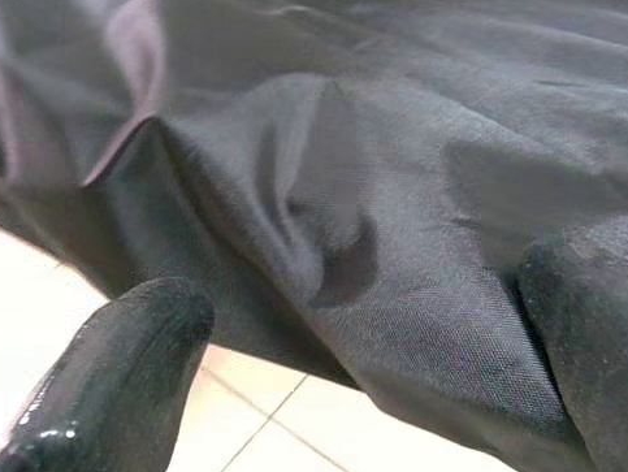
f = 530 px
Prompt: How much is the distance from pixel (394, 194) to pixel (124, 405)? In m, please.
Response: approx. 0.073m

Prompt: How far are pixel (503, 115) and pixel (269, 141) from each other? In m, please.
Response: approx. 0.060m

Prompt: Estimate the camera's range to pixel (269, 141). In m, please.
Response: approx. 0.130m

Prompt: So how far is pixel (619, 382) from pixel (421, 376)? In m, please.
Response: approx. 0.035m

